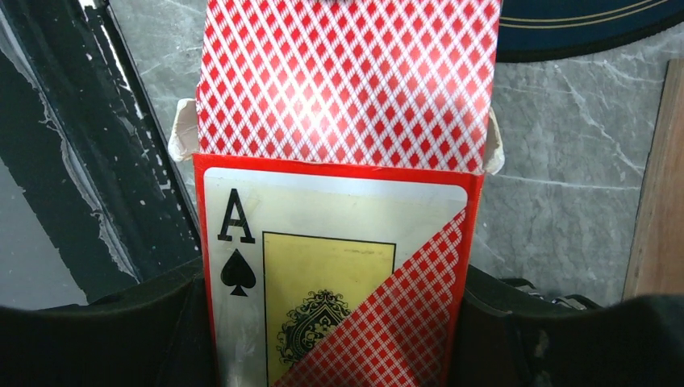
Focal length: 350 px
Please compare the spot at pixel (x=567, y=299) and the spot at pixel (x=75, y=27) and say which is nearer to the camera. spot at pixel (x=75, y=27)
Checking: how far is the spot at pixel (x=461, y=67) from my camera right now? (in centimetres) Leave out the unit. 6.9
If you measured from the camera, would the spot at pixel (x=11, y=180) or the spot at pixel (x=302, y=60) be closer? spot at pixel (x=302, y=60)
